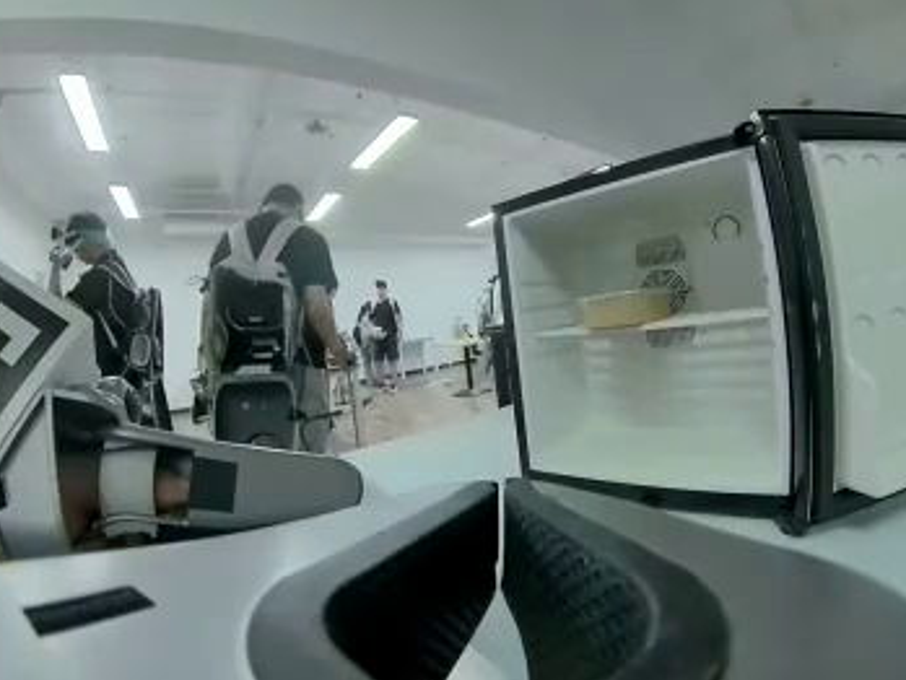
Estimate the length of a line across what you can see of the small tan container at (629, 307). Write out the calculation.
True size ≈ 12.7 cm
Opposite edges: (583, 314), (668, 305)
Size in the image = √((668 - 583)² + (314 - 305)²) = 85 px
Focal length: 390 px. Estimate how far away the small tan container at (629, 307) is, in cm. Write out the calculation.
Distance = focal length · true size / size in the image = 390 · 12.7 / 85 = 58.3 cm
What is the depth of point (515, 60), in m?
2.012
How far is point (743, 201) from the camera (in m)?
0.588
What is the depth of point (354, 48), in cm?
142.7
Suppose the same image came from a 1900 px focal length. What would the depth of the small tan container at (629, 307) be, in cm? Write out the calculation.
Distance = focal length · true size / size in the image = 1900 · 12.7 / 85 = 283.9 cm
